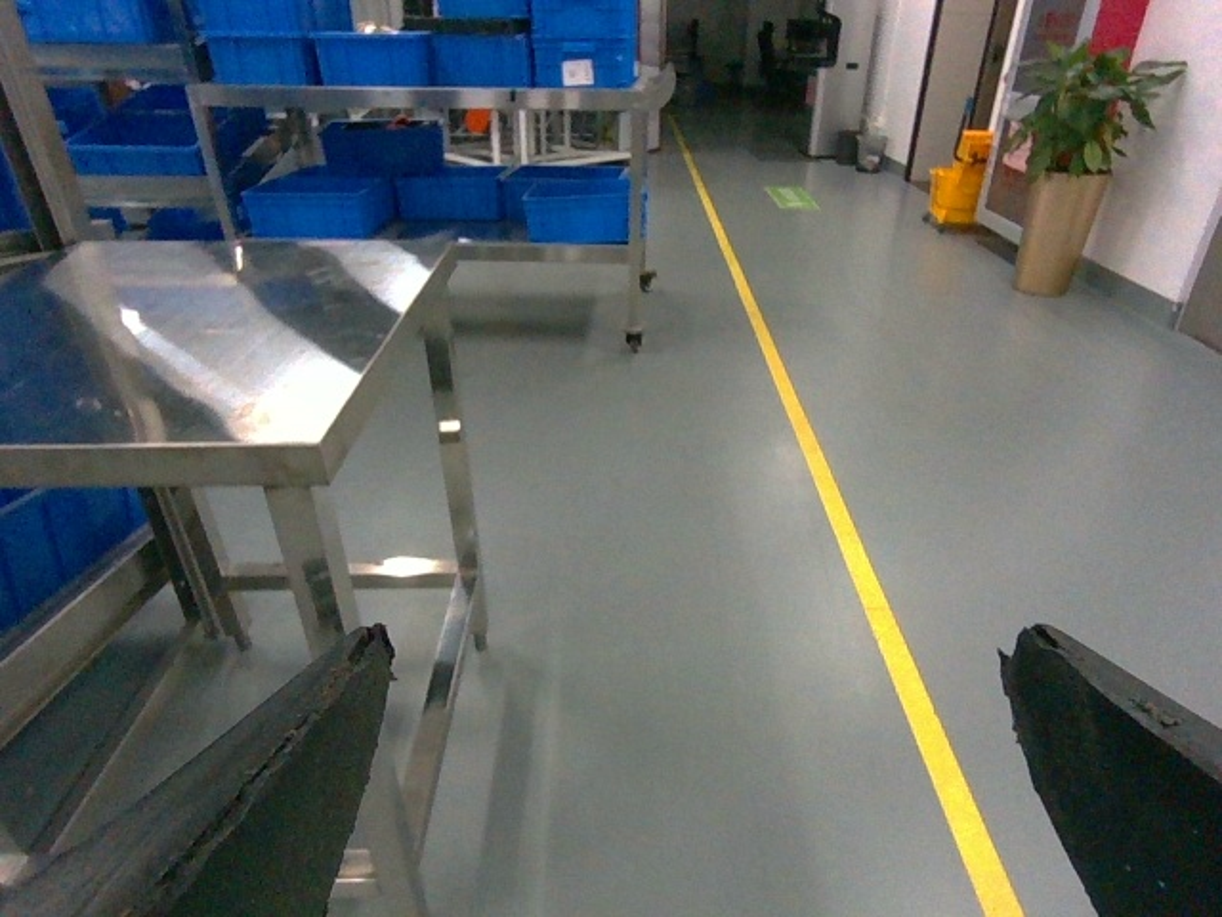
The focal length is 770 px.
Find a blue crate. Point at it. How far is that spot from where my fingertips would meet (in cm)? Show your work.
Where the fingertips would meet: at (692, 649), depth: about 10.1 cm
Blue crate: at (346, 67), depth: about 248.1 cm
Ahead = object depth - fingertip depth = 248.1 - 10.1 = 238.0 cm
Right of the fingertips: about -91.1 cm
Down from the fingertips: about -135.0 cm
Distance = sqrt(ahead^2 + right^2 + down^2) = sqrt(238.0^2 + (-91.1)^2 + (-135.0)^2) = 288.4 cm
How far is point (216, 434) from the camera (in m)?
0.606
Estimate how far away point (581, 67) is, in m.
2.556
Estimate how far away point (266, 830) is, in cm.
7.2
